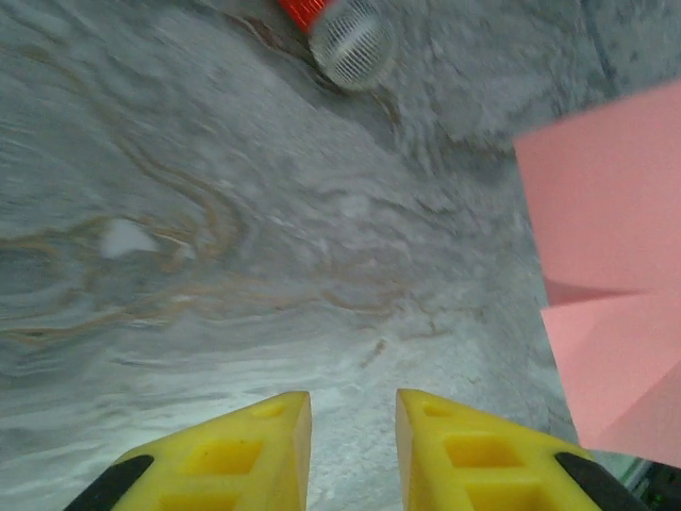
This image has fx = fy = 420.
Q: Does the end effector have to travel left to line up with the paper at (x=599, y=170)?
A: no
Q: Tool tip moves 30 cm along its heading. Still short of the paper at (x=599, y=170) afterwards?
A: no
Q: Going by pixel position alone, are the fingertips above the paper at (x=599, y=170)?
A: no
